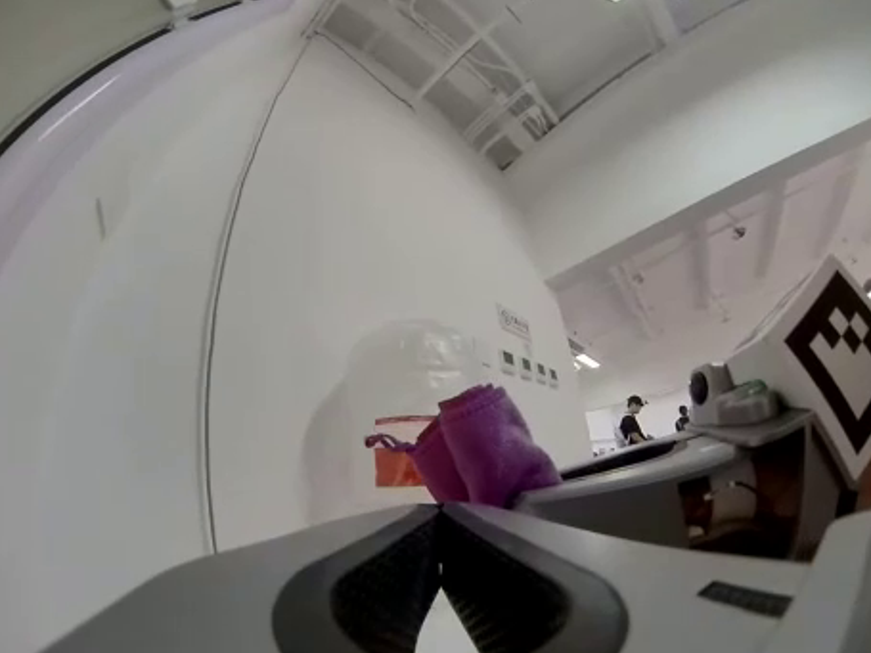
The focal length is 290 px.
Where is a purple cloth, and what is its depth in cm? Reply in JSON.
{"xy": [498, 460], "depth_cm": 13.0}
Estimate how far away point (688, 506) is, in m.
0.080
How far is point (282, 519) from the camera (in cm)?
42.2
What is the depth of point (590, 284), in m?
3.826
